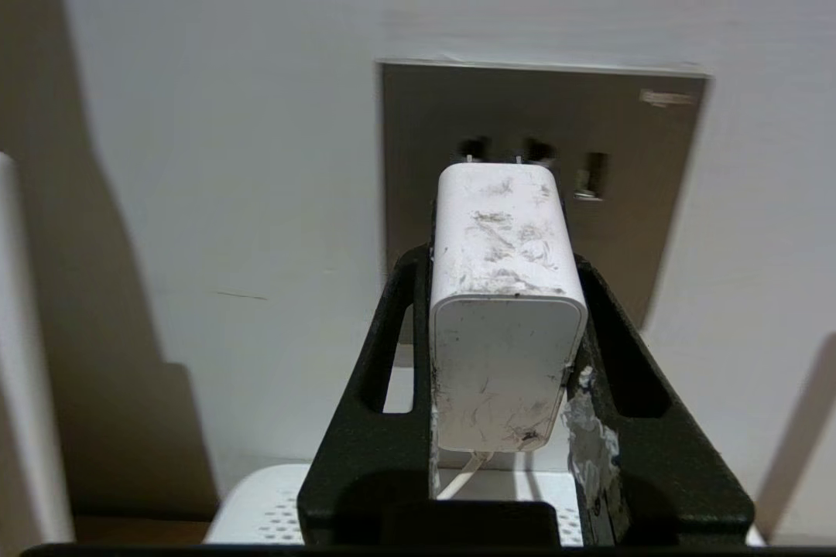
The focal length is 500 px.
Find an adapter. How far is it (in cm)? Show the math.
Location: (501, 309)
Edge pixels: (429, 316), (587, 316)
Apparent size = 587 - 429 = 158 px
Real size: about 2.9 cm
Depth = focal length * real size / apparent size = 500 * 2.9 / 158 = 9.2 cm
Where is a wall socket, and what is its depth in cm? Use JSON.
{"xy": [635, 194], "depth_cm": 15.0}
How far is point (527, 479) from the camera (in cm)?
21.5
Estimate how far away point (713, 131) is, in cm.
14.7
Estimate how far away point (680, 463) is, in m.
0.073
